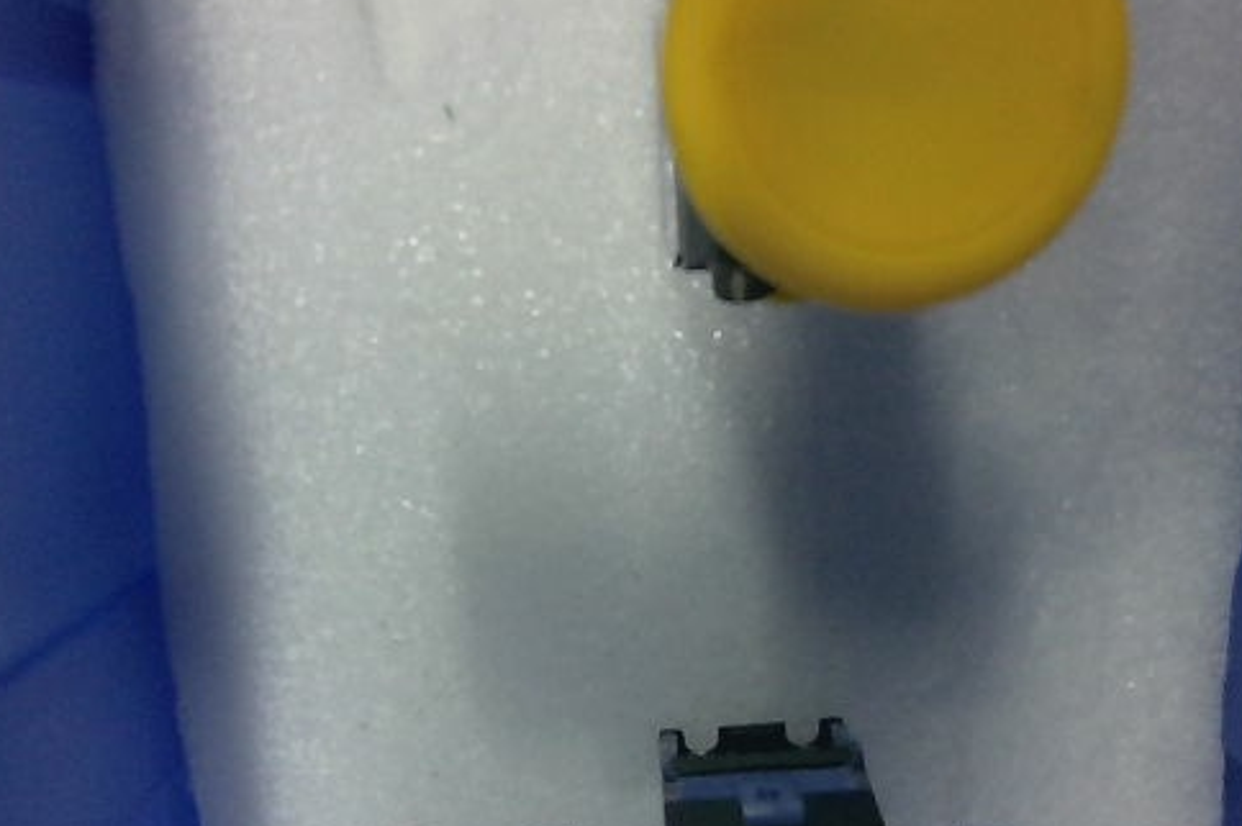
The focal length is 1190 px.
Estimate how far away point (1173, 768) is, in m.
0.190
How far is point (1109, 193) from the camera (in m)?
0.172
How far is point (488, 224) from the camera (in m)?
0.170
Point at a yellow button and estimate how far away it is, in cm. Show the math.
Pixel: (896, 34)
Edges: (663, 83), (1125, 83)
Size in pixels = 1125 − 663 = 462 px
Real size ≈ 3.7 cm
Distance from the camera = focal length × real size ÷ size in pixels = 1190 × 3.7 ÷ 462 = 9.5 cm
